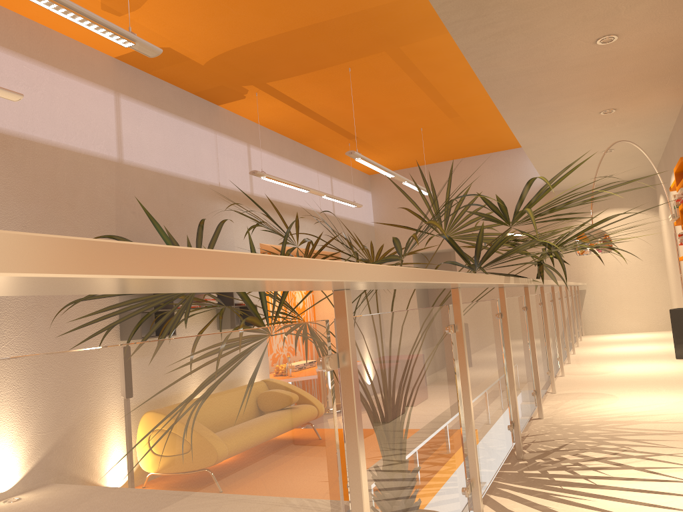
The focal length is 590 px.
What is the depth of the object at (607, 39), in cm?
427.7
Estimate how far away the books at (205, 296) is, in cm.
647.5
